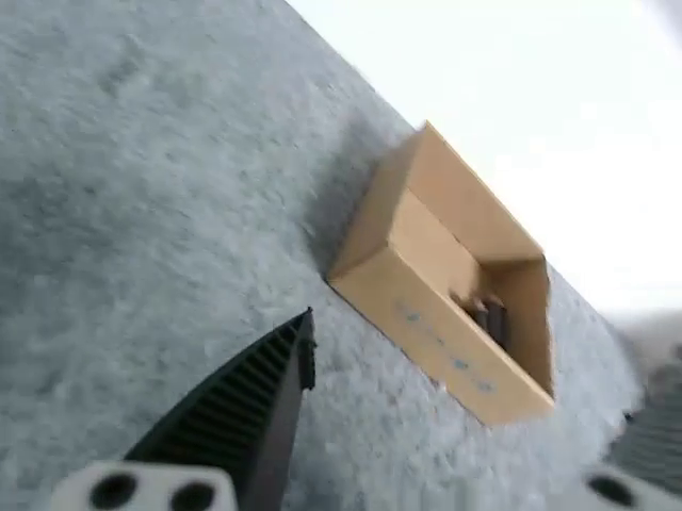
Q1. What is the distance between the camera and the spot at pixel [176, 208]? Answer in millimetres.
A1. It's roughly 231 mm from the lens.

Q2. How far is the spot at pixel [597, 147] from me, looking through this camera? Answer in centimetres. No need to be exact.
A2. Estimated at 44 cm.

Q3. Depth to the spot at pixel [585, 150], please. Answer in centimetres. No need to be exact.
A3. Close to 44 cm.

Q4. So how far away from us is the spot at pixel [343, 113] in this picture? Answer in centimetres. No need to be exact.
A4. Looks like 38 cm.

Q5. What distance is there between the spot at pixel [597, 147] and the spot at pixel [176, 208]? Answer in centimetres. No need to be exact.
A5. I get 38 cm.

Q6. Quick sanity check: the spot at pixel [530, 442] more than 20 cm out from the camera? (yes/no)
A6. Yes

